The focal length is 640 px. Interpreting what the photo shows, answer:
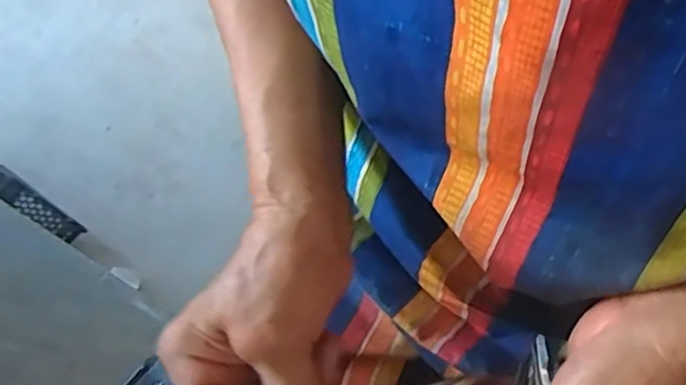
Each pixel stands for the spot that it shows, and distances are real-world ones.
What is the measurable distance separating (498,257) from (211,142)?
0.996 m

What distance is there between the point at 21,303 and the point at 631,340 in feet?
1.396

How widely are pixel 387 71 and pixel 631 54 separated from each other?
0.320ft

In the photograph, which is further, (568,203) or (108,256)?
(108,256)

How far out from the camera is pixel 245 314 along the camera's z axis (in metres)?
0.276

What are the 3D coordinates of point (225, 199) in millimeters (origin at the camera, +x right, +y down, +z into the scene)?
(-197, 16, 1179)

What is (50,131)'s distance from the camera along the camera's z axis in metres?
1.308

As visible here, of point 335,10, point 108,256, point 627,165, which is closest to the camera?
point 627,165

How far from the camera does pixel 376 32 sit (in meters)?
0.245

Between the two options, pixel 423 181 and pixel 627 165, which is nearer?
pixel 627 165

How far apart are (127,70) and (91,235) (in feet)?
1.176

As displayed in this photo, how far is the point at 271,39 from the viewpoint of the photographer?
331 mm

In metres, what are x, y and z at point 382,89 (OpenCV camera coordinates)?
(0.017, -0.042, 0.271)

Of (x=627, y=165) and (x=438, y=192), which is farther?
(x=438, y=192)

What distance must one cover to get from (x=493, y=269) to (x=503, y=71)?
0.116 m

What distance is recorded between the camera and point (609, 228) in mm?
265

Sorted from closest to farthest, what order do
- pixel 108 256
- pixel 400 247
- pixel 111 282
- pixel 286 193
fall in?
1. pixel 286 193
2. pixel 400 247
3. pixel 111 282
4. pixel 108 256

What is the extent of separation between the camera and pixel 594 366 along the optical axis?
0.863 feet

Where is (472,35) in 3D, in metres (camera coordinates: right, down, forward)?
(0.043, -0.051, 0.213)

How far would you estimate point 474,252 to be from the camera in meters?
0.302

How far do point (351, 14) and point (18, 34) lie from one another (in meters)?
1.337

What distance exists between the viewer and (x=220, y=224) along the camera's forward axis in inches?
45.64

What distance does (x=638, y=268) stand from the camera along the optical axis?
26.8cm
